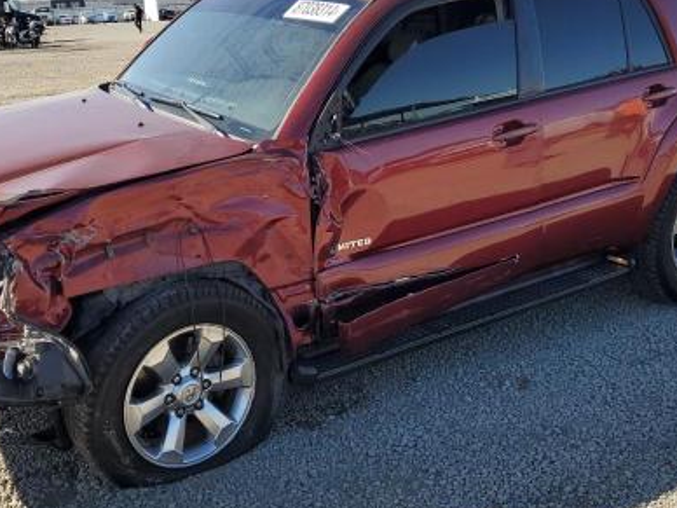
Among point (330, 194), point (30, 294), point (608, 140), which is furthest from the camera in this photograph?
point (608, 140)

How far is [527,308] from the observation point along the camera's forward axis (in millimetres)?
4208

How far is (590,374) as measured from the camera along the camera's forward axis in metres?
4.16

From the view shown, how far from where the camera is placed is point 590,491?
3266mm

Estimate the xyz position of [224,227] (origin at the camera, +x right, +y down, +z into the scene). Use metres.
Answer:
(-0.43, -0.10, 3.18)

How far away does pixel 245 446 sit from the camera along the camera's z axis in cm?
344

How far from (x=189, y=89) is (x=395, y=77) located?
3.34 feet

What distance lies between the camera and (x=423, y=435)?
143 inches

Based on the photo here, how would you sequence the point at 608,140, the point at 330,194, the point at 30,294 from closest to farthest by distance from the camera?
the point at 30,294 → the point at 330,194 → the point at 608,140

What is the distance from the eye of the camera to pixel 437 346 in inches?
175

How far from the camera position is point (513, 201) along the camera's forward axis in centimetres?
402

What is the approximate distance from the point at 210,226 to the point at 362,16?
3.78ft

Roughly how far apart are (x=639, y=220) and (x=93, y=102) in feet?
9.54

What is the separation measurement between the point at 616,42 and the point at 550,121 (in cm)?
68

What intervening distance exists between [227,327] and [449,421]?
114cm

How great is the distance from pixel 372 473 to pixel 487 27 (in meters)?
2.06

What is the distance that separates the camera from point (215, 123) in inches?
140

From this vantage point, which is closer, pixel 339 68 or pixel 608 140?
pixel 339 68

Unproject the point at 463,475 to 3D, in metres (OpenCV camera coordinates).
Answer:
(0.49, 0.87, 3.37)

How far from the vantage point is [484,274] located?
13.2 feet

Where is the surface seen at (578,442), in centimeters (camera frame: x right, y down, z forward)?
(100, 79, 360)

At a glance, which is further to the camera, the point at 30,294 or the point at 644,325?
the point at 644,325
